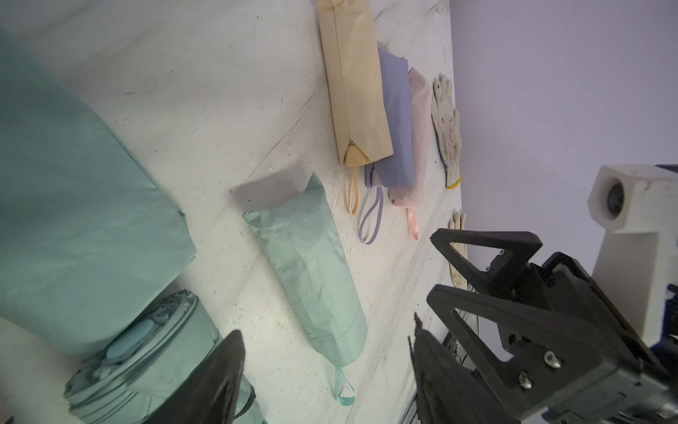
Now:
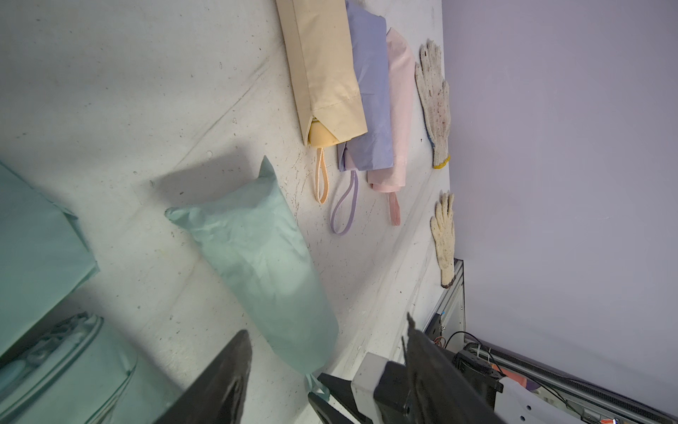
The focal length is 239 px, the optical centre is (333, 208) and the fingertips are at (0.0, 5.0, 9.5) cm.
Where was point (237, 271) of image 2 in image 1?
[292, 265]
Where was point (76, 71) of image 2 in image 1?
[190, 106]
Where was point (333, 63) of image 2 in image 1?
[367, 97]
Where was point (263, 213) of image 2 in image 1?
[315, 218]
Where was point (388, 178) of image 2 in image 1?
[409, 195]
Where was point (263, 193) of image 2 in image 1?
[315, 201]
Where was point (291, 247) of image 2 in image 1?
[334, 248]
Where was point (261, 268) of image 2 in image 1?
[311, 264]
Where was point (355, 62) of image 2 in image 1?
[384, 96]
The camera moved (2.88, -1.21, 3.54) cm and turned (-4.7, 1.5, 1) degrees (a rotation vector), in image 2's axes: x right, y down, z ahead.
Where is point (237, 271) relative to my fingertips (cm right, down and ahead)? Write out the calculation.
Match in image 1: (292, 265)
Lens distortion: small
Without the rotation = (292, 265) rotated by (4.7, -1.5, -1) degrees = (287, 246)
Disparity in x = 287 - 237 = 50 px
Pixels from centre = 287 - 333 = -46 px
Depth = (focal length * move right - pixels from centre * move ahead) / disparity = (239 * 2.88 - (-46) * 3.54) / 50 = (688.32 - (-162.84)) / 50 = 851.16 / 50 = 17.0 cm
Right of the camera ~ -6.9 cm
Down from the camera ~ 4.2 cm
From the fingertips = (right, down, depth) - fingertips = (-6.9, 4.2, 17.0) - (0.0, 5.0, 9.5) = (-6.9, -0.8, 7.5) cm
Is that point where the fingertips would close? no
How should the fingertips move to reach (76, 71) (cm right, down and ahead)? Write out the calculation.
Match in image 1: (190, 106)
Lens distortion: small
Without the rotation = (190, 106) rotated by (4.7, -1.5, -1) degrees = (173, 83)
Disparity in x = 173 - 76 = 97 px
Pixels from centre = 173 - 333 = -160 px
Depth = (focal length * move right - pixels from centre * move ahead) / disparity = (239 * 2.88 - (-160) * 3.54) / 97 = (688.32 - (-566.4)) / 97 = 1254.72 / 97 = 12.9 cm
Right of the camera ~ -13.9 cm
Down from the camera ~ -7.0 cm
From the fingertips = (right, down, depth) - fingertips = (-13.9, -7.0, 12.9) - (0.0, 5.0, 9.5) = (-13.9, -12.0, 3.4) cm
Is that point where the fingertips would close? no
